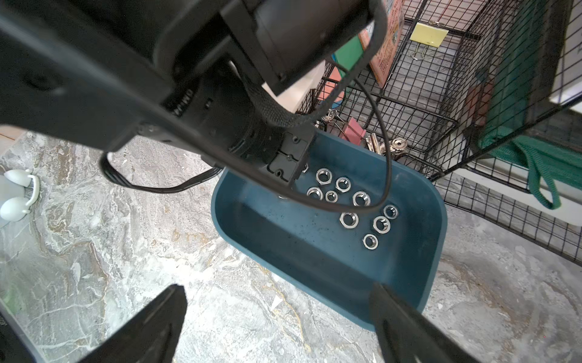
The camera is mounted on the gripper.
Question: how far away is the dark teal storage box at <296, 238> from the camera in this shot
(a) 28 cm
(b) 19 cm
Answer: (a) 28 cm

Question: Does the silver nut at <350, 224> lie left or right of the jaws?
(a) right
(b) left
Answer: (a) right

Question: How far must I translate sideways so my jaws align with the dark teal storage box?
(a) right by 2 cm
(b) left by 2 cm
Answer: (a) right by 2 cm

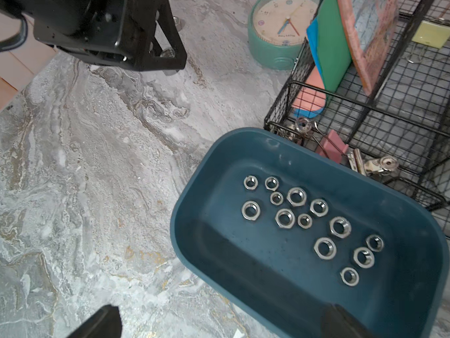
Question: how far away is the round green clock from the camera in this shot
(a) 52 cm
(b) 35 cm
Answer: (b) 35 cm

Question: Does the silver nut at <324, 241> lie left or right of the jaws?
(a) right
(b) left
Answer: (a) right

Question: How far must I translate sideways so my jaws align with the dark teal storage box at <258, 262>?
(a) left by 4 cm
(b) right by 4 cm
Answer: (b) right by 4 cm

